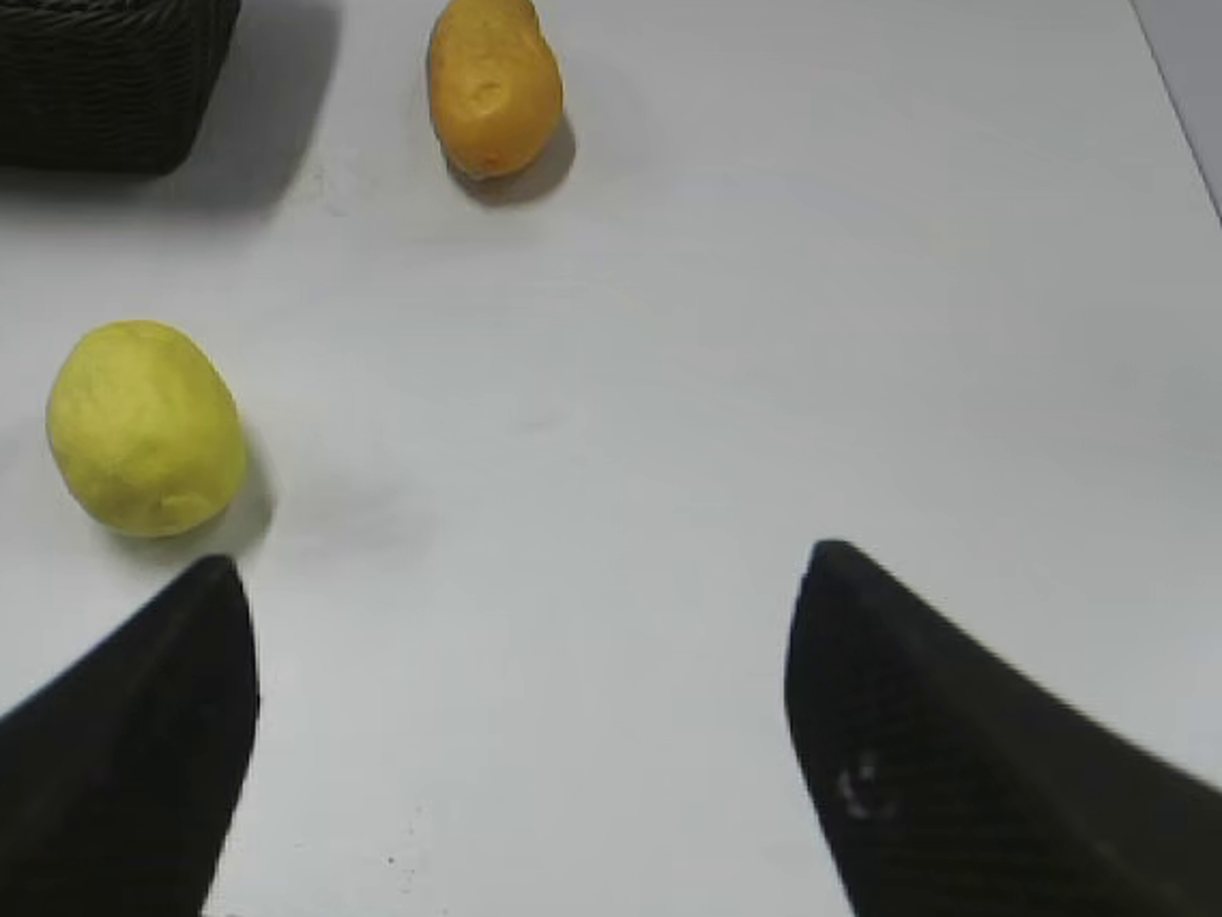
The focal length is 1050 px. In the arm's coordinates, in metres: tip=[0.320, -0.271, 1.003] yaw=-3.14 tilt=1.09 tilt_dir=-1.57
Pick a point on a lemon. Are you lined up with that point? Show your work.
Lemon: at (142, 428)
Spot straight below the gripper: below the picture
Gap right in the picture ≈ -0.115 m
Gap up in the picture ≈ 0.147 m
Picture right, in the arm's axes = (cos(yaw), sin(yaw)) = (cos(-3.14), sin(-3.14)) = (-1.000, -0.002)
Picture up, in the arm's axes = (-sin(yaw), cos(yaw)) = (0.002, -1.000)
Move = gap right × picture right + gap up × picture up = -0.115 × (-1.000, -0.002) + 0.147 × (0.002, -1.000) = (0.115, -0.147) m
Target = tip + move = (0.320, -0.271) + (0.115, -0.147) = (0.435, -0.418) m
Length of the move = √(0.115² + (-0.147)²) = 0.187 m
Lined up (within 0.02 m)? 0.187 ≥ 0.02, so no
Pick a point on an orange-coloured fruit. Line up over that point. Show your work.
Orange-coloured fruit: at (492, 80)
Spot straight below the gripper: below the picture
Gap right in the picture ≈ -0.008 m
Gap up in the picture ≈ 0.338 m
Picture right, in the arm's axes = (cos(yaw), sin(yaw)) = (cos(-3.14), sin(-3.14)) = (-1.000, -0.002)
Picture up, in the arm's axes = (-sin(yaw), cos(yaw)) = (0.002, -1.000)
Move = gap right × picture right + gap up × picture up = -0.008 × (-1.000, -0.002) + 0.338 × (0.002, -1.000) = (0.009, -0.338) m
Target = tip + move = (0.320, -0.271) + (0.009, -0.338) = (0.329, -0.609) m
Length of the move = √(0.009² + (-0.338)²) = 0.338 m
Lined up before moving (within 0.02 m)? 0.338 ≥ 0.02, so no
